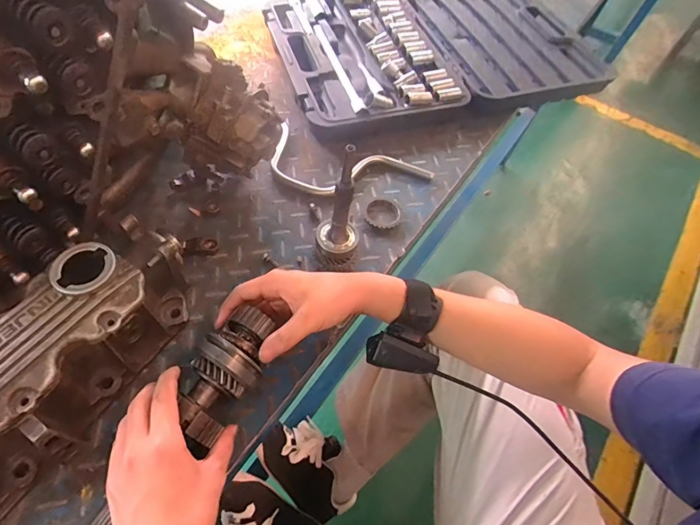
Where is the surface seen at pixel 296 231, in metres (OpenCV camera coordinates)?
(-0.073, -0.041, 0.520)

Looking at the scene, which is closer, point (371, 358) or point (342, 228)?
point (371, 358)

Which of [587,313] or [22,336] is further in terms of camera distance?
[587,313]

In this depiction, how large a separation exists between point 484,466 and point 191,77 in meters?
0.60

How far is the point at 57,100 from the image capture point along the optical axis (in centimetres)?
29.6

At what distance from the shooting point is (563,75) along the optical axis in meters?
0.75

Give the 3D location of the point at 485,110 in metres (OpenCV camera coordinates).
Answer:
(0.233, -0.266, 0.719)

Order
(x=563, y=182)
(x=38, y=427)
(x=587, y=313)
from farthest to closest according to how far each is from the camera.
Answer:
(x=563, y=182) > (x=587, y=313) > (x=38, y=427)

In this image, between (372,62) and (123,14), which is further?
(372,62)

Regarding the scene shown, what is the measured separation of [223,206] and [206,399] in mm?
276

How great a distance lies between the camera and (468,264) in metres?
1.49

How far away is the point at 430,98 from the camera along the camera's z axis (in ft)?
2.11

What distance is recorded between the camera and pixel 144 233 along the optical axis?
40.3 centimetres

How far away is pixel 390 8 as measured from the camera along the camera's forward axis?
793mm

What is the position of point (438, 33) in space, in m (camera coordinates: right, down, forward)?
(0.170, -0.447, 0.793)

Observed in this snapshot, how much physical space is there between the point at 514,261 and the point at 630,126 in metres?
1.05

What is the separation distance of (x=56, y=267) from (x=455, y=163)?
54.7 cm

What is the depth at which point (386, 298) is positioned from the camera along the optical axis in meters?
0.39

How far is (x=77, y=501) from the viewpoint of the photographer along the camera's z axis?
0.32m

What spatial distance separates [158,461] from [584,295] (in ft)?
4.86

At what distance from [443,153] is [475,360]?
351mm

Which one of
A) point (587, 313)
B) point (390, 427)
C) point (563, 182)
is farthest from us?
point (563, 182)

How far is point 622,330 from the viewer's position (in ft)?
4.60
